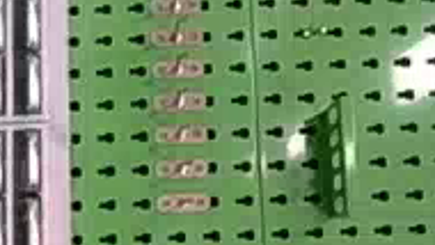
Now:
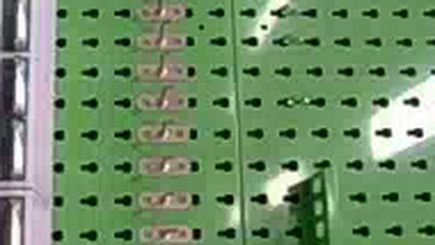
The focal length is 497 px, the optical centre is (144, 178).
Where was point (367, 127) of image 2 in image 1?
[386, 56]
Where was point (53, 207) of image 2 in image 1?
[71, 144]
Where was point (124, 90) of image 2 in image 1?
[138, 26]
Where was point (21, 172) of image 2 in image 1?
[37, 106]
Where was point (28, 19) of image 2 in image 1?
out of view
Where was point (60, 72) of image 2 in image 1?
[73, 10]
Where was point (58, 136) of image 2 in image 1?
[73, 74]
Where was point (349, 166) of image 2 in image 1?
[366, 97]
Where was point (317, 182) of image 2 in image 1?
[333, 112]
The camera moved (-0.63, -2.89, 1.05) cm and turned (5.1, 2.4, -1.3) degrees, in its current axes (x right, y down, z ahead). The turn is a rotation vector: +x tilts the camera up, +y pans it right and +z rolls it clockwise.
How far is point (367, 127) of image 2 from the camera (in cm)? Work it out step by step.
Match in image 1: (386, 56)
Lens distortion: small
Without the rotation = (386, 56) rotated by (-5.1, -2.4, 1.3) degrees = (359, 109)
Parallax in y = 109 - 127 = -18 px
Pixels from centre = 109 - 178 = -69 px
Depth = (focal length * move down - pixels from centre * move ahead) / parallax = (497 * (-2.89) - (-69) * 1.05) / (-18) = (-1436.33 - (-72.45)) / (-18) = -1363.88 / (-18) = 75.8 cm
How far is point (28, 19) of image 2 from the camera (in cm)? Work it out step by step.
Match in image 1: out of view, so can't triangulate
Estimated depth: about 60.5 cm
